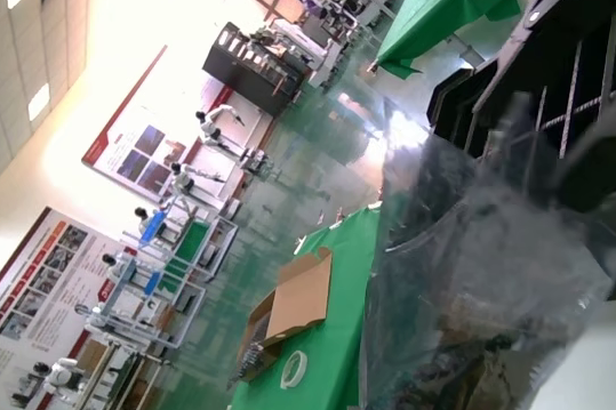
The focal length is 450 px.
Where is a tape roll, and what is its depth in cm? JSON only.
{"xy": [292, 378], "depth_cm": 105.1}
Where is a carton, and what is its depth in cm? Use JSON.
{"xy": [296, 305], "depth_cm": 117.0}
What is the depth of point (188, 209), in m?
6.74
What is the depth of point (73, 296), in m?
6.76
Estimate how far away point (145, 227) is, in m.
6.42
